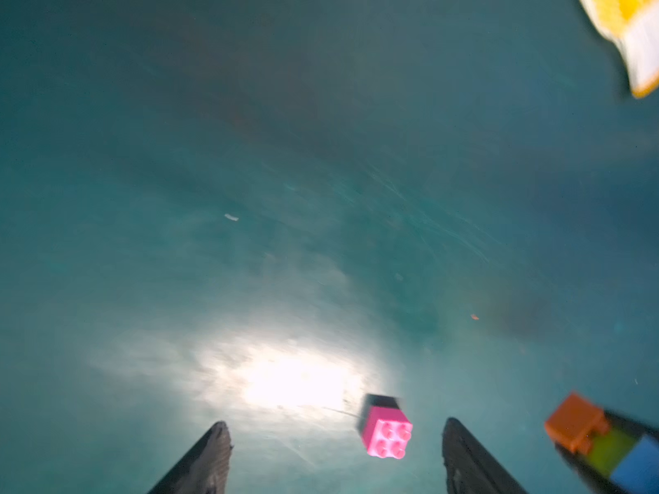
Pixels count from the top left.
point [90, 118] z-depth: 16 cm.
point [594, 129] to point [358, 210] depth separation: 4 cm.
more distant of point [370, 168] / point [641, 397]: Point [641, 397].
